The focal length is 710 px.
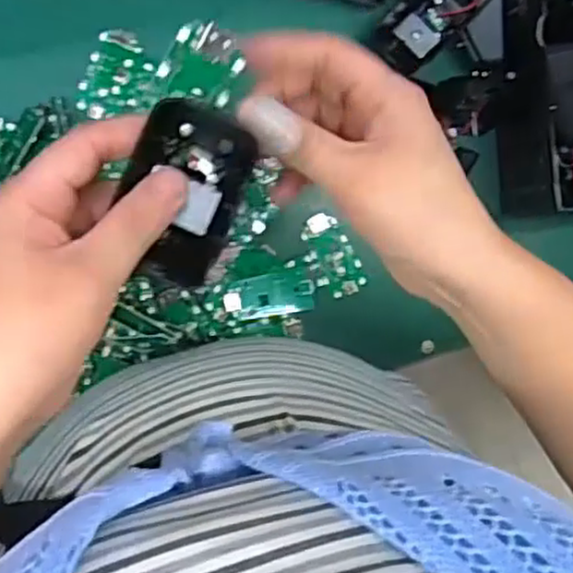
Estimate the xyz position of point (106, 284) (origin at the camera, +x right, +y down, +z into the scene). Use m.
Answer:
(-0.064, -0.001, 0.252)

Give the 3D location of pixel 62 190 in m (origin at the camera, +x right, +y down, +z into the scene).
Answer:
(-0.081, -0.035, 0.257)

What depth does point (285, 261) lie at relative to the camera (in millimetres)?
531

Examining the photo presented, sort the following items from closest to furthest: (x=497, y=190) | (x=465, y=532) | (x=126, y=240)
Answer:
(x=465, y=532), (x=126, y=240), (x=497, y=190)

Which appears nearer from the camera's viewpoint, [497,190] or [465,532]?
[465,532]

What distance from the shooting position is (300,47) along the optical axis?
30.4 cm

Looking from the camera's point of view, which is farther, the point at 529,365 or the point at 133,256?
the point at 529,365

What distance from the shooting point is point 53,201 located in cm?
25.5

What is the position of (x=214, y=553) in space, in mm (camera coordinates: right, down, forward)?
(-22, 82, 219)

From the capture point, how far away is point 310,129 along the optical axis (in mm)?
283

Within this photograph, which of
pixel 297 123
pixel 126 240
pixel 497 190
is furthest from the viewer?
pixel 497 190

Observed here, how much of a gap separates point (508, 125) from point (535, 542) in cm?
39.7

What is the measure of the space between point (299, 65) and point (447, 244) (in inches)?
4.10

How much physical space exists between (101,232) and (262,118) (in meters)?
0.08

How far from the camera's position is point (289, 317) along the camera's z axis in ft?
1.74

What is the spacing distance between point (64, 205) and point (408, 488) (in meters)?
0.15

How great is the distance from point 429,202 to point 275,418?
134 millimetres

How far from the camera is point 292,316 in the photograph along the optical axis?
531 mm

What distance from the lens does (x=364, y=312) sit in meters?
0.54

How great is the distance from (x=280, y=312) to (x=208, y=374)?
0.14 metres

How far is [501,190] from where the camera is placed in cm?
55.3

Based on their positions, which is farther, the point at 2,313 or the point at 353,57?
the point at 353,57

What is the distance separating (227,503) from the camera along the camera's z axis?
248 millimetres
